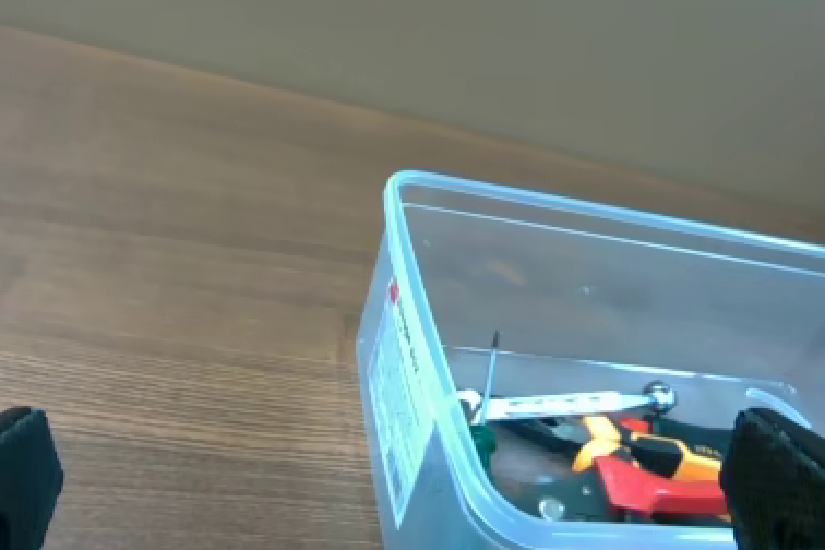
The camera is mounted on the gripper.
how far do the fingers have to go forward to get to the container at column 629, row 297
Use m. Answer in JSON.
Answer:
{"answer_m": 0.249}
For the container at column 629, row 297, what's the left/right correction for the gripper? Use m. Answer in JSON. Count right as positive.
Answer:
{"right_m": 0.126}
